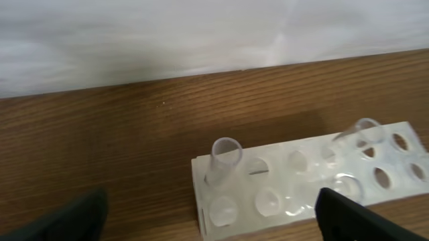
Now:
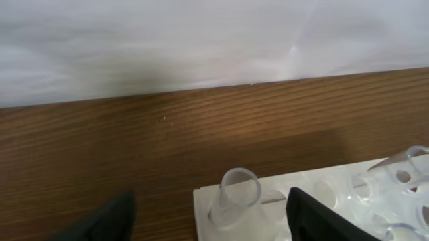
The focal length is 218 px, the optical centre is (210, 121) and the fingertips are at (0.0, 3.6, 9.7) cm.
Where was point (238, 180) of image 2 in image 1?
[226, 148]
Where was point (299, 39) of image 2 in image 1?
[285, 29]
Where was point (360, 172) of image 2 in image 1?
[327, 142]
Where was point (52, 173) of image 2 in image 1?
[66, 153]
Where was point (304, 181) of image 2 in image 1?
[281, 151]
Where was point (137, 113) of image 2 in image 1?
[139, 99]
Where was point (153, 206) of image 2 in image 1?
[156, 179]
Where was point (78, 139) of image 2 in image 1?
[87, 123]
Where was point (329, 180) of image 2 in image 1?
[302, 149]
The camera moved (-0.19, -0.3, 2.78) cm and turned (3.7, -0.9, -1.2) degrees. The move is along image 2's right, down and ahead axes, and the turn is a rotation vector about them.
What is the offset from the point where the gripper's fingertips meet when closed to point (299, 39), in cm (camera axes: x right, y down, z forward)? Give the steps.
Match in image 1: (285, 29)
Lens distortion: small, but there's too little parallax to triangulate reliably
Estimated depth ≈ 24.1 cm
Right of the camera ≈ 10.0 cm
Down from the camera ≈ -9.1 cm
Offset = (right, down, depth) - fingertips = (10.0, -9.1, 24.1) - (0.0, 3.6, 9.7) = (10.0, -12.7, 14.4) cm
If I closed now, would that point be between the fingertips? no
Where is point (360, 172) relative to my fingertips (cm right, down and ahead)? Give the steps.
Match in image 1: (327, 142)
Lens distortion: small
Without the rotation = (327, 142) rotated by (-3.7, 0.9, 1.2) degrees = (332, 159)
Shift in x = 332 - 360 = -28 px
Pixels from centre = 332 - 210 = 122 px
Depth = (focal length × move right - pixels from centre × move ahead) / shift = (218 × (-0.19) - 122 × 2.78) / (-28) = (-41.42 - 339.16) / (-28) = -380.58 / (-28) = 13.6 cm
Right of the camera = (x - centre x) × depth / focal length = (360 - 210) × 13.6 / 218 = 9.4 cm
Down from the camera = (y - centre y) × depth / focal length = (172 - 121) × 13.6 / 218 = 3.2 cm
Offset = (right, down, depth) - fingertips = (9.4, 3.2, 13.6) - (0.0, 3.6, 9.7) = (9.4, -0.4, 3.9) cm
If I closed now, would that point be between the fingertips? no
